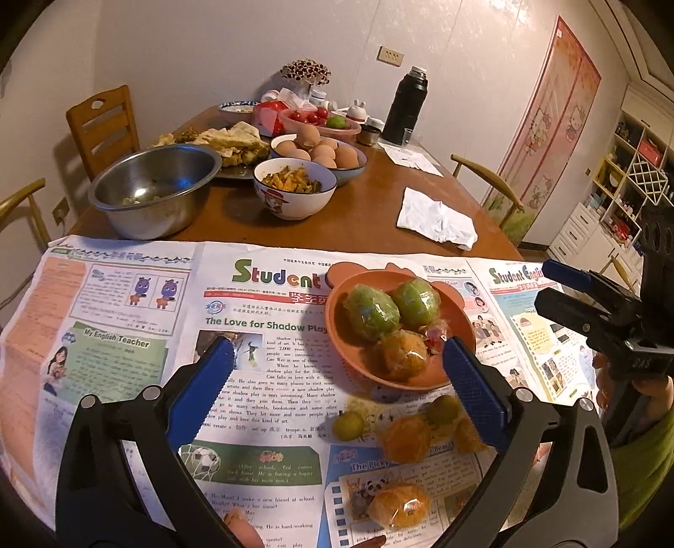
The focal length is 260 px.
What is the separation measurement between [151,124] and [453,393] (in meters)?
1.354

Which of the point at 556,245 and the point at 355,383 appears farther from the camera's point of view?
the point at 556,245

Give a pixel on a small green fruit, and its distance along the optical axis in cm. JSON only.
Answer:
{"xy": [348, 426], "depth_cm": 16.0}

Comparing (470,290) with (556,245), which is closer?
(470,290)

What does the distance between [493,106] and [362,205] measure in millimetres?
1365

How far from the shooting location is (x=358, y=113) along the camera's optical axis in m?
0.718

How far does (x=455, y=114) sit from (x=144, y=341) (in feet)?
4.992

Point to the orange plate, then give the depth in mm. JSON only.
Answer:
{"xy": [457, 321], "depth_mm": 256}

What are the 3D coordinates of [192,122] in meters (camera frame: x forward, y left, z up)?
(0.600, 0.433, 0.439)

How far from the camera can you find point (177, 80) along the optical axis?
2.332 feet

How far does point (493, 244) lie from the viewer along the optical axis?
45.9 cm

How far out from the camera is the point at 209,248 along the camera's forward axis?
0.265 m

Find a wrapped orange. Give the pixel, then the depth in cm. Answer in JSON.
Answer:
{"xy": [405, 439], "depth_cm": 14.5}

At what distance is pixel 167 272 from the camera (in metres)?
0.234

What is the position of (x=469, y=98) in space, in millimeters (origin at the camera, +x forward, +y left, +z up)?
(1037, -714, 914)

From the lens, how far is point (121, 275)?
21.3 cm

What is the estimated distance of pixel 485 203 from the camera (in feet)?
5.469

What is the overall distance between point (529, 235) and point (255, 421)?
110.11 inches

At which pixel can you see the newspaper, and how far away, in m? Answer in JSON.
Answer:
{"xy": [261, 380], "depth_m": 0.187}

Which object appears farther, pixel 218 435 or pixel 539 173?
pixel 539 173

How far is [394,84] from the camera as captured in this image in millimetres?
955
